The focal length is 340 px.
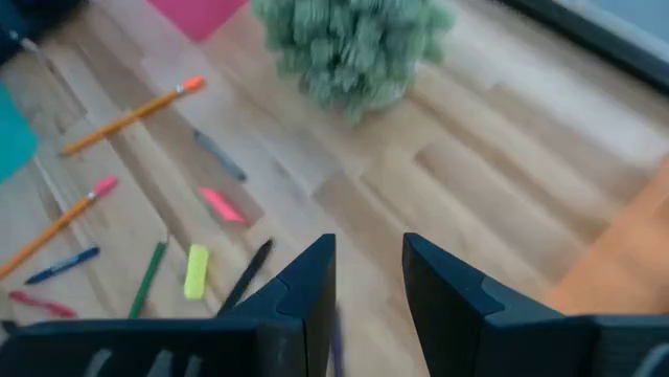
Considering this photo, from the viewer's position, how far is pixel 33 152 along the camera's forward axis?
0.41m

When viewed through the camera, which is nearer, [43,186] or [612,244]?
[612,244]

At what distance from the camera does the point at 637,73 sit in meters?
0.30

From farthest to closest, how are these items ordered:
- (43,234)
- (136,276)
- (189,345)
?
(43,234) > (136,276) > (189,345)

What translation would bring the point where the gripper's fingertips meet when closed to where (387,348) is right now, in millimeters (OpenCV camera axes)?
(27, 113, 171)

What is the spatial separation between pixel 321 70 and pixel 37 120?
416mm

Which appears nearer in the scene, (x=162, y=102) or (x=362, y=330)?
(x=362, y=330)

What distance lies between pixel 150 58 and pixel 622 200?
52.3 centimetres

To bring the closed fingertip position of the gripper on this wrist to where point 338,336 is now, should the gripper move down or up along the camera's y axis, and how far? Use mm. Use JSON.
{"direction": "down", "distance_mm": 106}

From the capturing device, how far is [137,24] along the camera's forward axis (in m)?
0.44

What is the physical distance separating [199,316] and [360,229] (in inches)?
6.77

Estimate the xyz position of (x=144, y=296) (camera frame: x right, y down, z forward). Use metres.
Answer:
(-0.194, 0.106, 0.332)

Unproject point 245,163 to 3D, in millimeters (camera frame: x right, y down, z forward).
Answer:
(-100, -27, 354)

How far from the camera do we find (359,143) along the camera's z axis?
0.34 meters

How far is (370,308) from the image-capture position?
0.29 m

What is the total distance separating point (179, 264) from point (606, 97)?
0.43m

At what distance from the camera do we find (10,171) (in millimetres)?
408

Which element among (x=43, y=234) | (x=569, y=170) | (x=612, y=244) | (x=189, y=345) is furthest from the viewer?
(x=43, y=234)

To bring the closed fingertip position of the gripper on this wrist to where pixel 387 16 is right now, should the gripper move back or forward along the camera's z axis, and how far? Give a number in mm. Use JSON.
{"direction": "forward", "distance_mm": 117}

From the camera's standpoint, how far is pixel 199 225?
13.53 inches

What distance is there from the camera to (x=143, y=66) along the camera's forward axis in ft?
1.38

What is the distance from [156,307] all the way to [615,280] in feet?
1.32

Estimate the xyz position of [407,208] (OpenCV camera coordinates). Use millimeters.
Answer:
(60, 18, 309)

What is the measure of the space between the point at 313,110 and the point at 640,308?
32.4cm

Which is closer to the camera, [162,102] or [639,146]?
[639,146]

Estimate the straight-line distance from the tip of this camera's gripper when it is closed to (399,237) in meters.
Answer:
0.20

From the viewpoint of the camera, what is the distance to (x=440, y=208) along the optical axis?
303 millimetres
